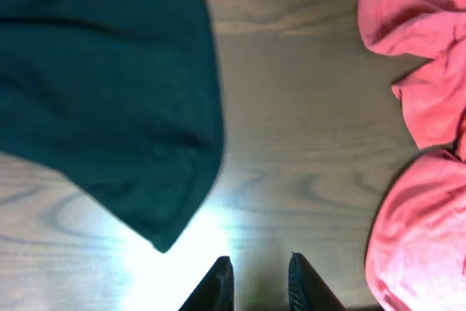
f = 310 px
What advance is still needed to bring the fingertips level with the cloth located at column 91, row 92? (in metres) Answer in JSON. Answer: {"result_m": 0.304}
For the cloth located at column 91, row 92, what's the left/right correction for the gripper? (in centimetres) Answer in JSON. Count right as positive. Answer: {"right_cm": -20.8}
